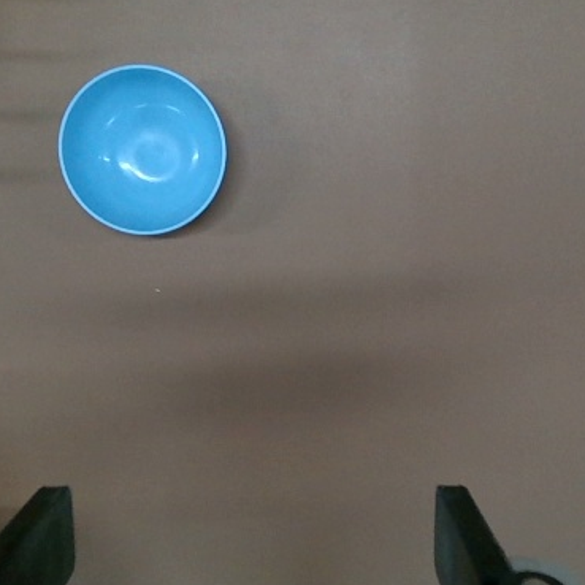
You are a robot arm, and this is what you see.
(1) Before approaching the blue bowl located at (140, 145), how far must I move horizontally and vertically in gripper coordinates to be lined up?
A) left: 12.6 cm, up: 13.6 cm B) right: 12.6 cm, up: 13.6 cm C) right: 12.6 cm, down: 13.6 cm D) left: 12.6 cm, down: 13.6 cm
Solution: A
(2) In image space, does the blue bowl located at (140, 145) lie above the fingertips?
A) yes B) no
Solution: A
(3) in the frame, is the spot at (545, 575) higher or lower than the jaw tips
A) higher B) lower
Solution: B
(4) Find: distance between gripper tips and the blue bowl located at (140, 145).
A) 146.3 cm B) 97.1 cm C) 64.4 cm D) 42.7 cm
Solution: D
